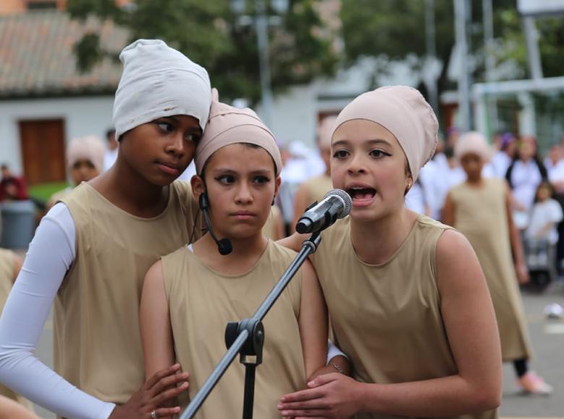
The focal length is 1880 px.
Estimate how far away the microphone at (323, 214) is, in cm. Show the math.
Edges: (298, 233), (348, 194)
Real size parallel to the image plane ≈ 17.3 cm
Size in pixels = √((348 − 298)² + (233 − 194)²) = 63 px
Depth = focal length × real size ÷ size in pixels = 1880 × 17.3 ÷ 63 = 516.3 cm
